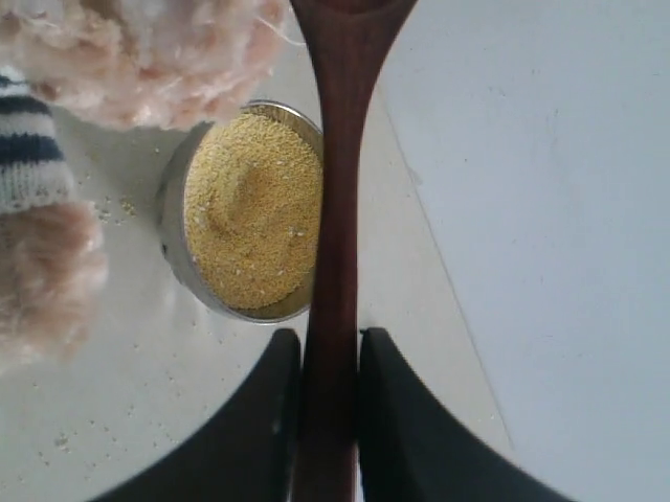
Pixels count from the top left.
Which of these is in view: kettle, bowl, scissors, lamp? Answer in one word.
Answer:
Bowl
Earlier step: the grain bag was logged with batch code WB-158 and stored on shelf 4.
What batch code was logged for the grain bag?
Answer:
The grain bag's batch code was WB-158.
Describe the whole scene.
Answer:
A dark brown wooden utensil is held between black gripper fingers above a pale surface. Behind it is a round metal bowl of small yellow grains, with some loose grains scattered nearby. Fluffy pinkish material and a navy and white striped knit piece are at the left, and a plain white area is at the right.
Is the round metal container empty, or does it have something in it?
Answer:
It has small yellow grains in it.
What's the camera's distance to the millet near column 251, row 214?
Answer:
34.3 cm
